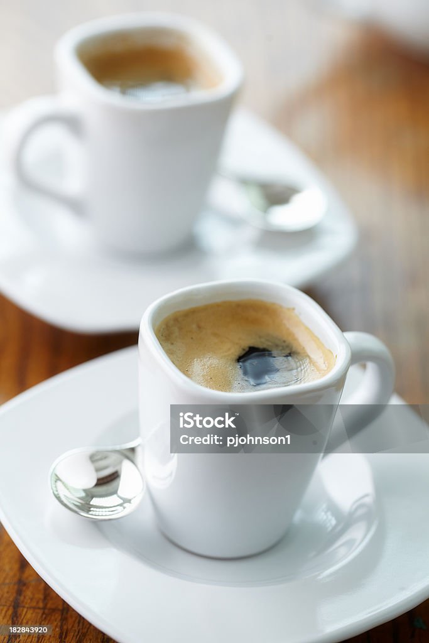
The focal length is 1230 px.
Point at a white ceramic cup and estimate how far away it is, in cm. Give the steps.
Pixel: (243, 478)
Edge pixels: (176, 542), (318, 306)
Size in the image = √((318 - 176)² + (542 - 306)²) = 275 px
True size ≈ 7.5 cm
Depth = focal length · true size / size in the image = 1230 · 7.5 / 275 = 33.5 cm
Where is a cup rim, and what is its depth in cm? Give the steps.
Pixel: (244, 396)
Edge pixels: (140, 328), (350, 357)
Size in the image = √((350 - 140)² + (357 - 328)²) = 212 px
True size ≈ 5.6 cm
Depth = focal length · true size / size in the image = 1230 · 5.6 / 212 = 32.5 cm
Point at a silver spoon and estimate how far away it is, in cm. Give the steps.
Pixel: (279, 203)
Edge pixels: (218, 172), (323, 215)
Size in the image = √((323 - 218)² + (215 - 172)²) = 113 px
True size ≈ 4.6 cm
Depth = focal length · true size / size in the image = 1230 · 4.6 / 113 = 50.1 cm
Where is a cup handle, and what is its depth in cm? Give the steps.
Pixel: (367, 390)
Edge pixels: (330, 452), (379, 340)
Size in the image = √((379 - 330)² + (452 - 340)²) = 122 px
True size ≈ 3.5 cm
Depth = focal length · true size / size in the image = 1230 · 3.5 / 122 = 35.3 cm
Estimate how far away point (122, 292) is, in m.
0.445
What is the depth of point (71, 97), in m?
0.458
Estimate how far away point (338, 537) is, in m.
0.347
